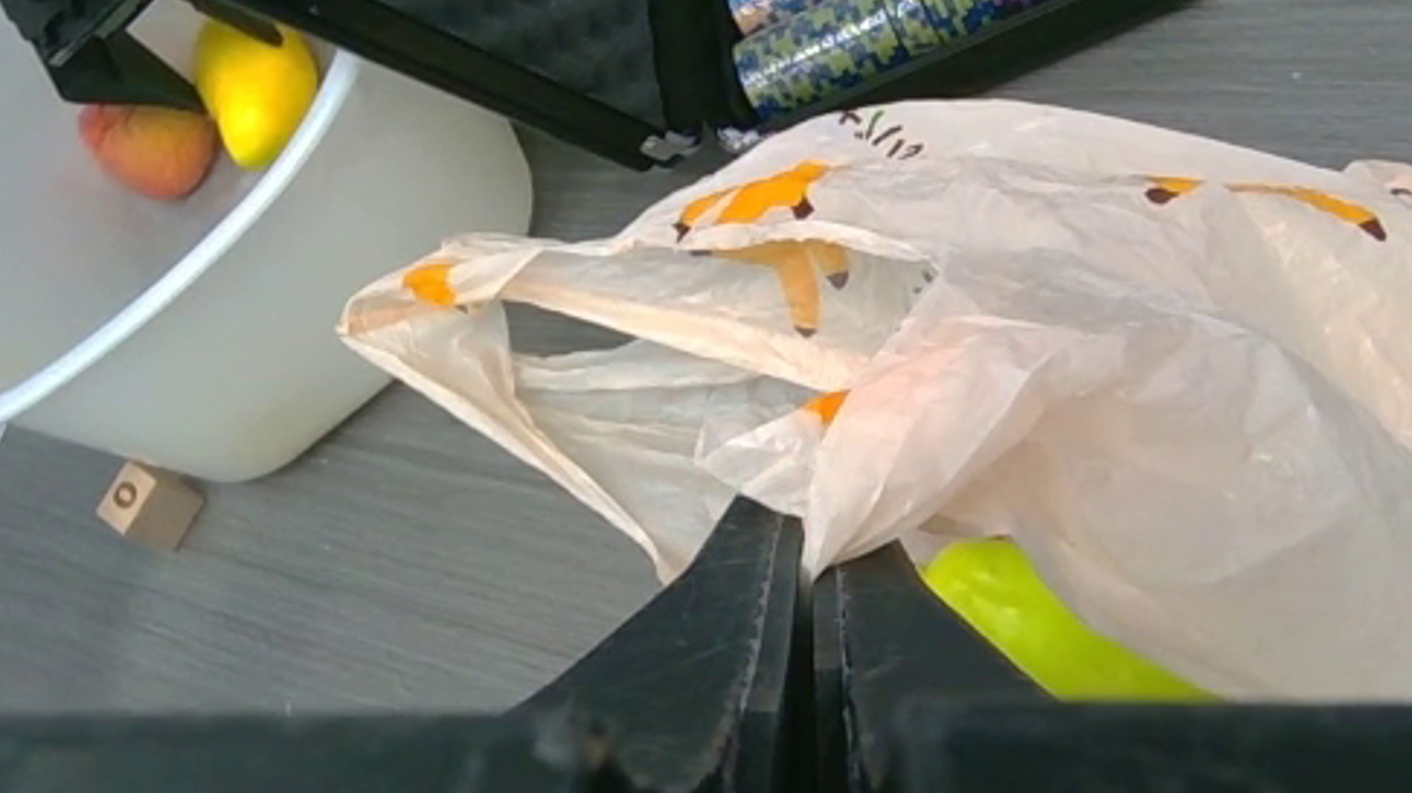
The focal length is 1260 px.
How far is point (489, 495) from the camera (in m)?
0.544
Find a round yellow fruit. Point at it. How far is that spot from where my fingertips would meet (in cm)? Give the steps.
Where the fingertips would meet: at (803, 504), depth ≈ 14.9 cm
Round yellow fruit: at (254, 79), depth ≈ 66.5 cm
Forward = object depth − fingertip depth = 66.5 − 14.9 = 51.6 cm
Right of the fingertips ≈ -30.3 cm
Down from the fingertips ≈ -16.7 cm
Straight-line distance = √(forward² + right² + down²) = √(51.6² + (-30.3)² + (-16.7)²) = 62.1 cm
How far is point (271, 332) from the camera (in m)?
0.514
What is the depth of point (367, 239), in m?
0.509
